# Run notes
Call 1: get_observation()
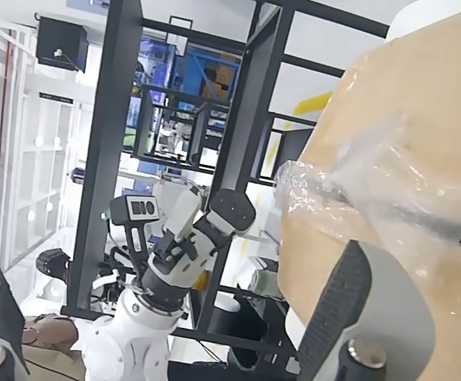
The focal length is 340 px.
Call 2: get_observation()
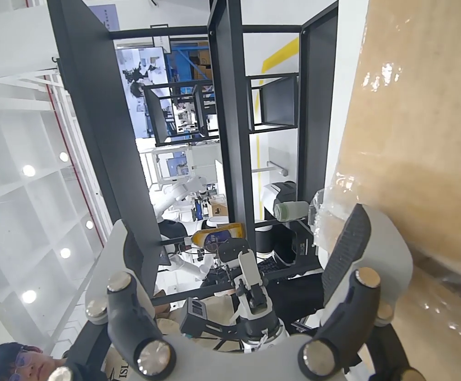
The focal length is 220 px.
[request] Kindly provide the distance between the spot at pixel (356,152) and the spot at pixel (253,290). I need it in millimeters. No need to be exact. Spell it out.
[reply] two hundred forty millimetres
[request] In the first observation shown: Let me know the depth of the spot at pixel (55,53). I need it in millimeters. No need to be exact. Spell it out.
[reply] three thousand four hundred seventy-nine millimetres
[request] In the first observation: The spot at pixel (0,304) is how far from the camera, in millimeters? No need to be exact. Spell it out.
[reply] eighty-eight millimetres
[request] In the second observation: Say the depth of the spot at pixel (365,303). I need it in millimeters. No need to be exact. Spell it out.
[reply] sixty-four millimetres
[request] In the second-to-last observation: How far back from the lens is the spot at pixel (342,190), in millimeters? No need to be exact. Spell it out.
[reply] two hundred seventy-six millimetres
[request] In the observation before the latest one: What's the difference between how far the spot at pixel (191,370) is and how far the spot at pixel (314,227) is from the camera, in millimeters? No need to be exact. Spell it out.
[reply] four hundred eighty-four millimetres
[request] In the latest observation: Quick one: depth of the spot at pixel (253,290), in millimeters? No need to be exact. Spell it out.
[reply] two hundred ninety-four millimetres
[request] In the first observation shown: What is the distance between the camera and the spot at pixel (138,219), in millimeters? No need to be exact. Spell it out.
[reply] four hundred three millimetres
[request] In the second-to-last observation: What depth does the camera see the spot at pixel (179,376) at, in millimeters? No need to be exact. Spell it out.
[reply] seven hundred sixty-nine millimetres
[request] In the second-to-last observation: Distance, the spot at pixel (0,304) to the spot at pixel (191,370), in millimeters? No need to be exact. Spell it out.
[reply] eight hundred twenty-two millimetres
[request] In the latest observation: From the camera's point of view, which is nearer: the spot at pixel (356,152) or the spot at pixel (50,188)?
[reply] the spot at pixel (356,152)
